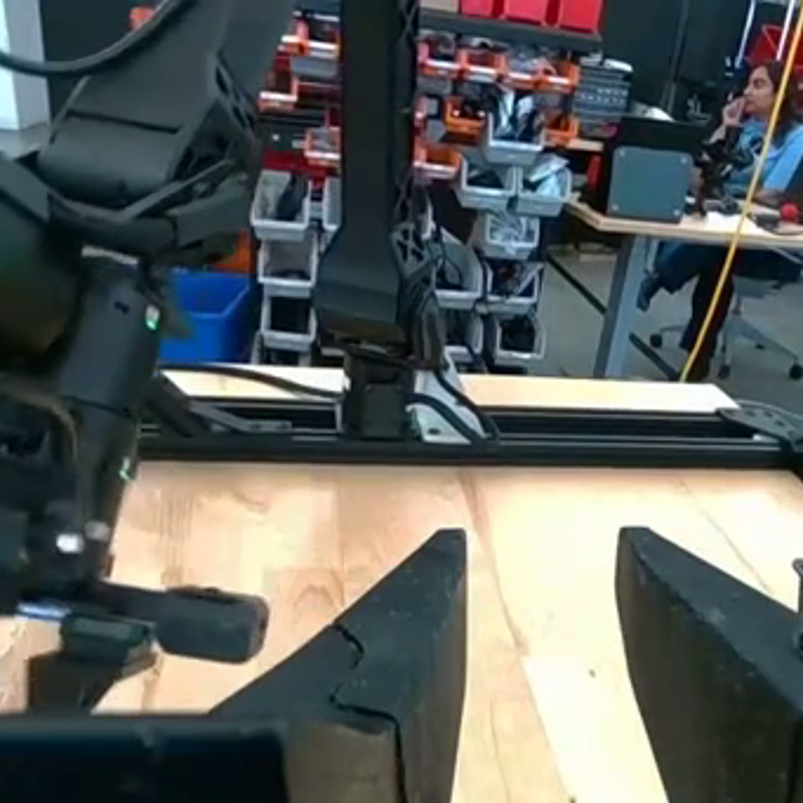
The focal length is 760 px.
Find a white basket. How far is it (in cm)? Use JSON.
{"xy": [479, 198], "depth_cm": 208.6}
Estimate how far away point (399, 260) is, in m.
0.509
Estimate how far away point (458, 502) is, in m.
0.555
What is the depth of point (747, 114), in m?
2.872
